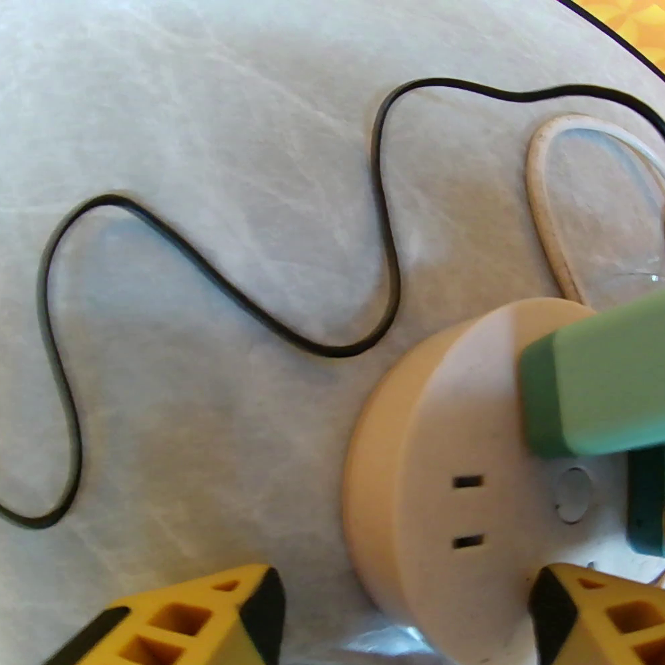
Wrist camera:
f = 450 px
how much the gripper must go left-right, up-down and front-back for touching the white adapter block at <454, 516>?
0.6 in to the right, 0.6 in up and 0.0 in back

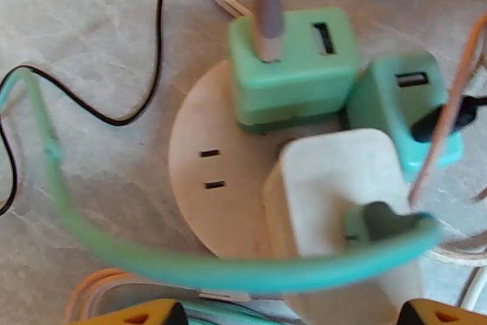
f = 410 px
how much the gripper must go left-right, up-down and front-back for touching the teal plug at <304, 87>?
0.6 in to the right, 1.3 in up and 2.1 in forward

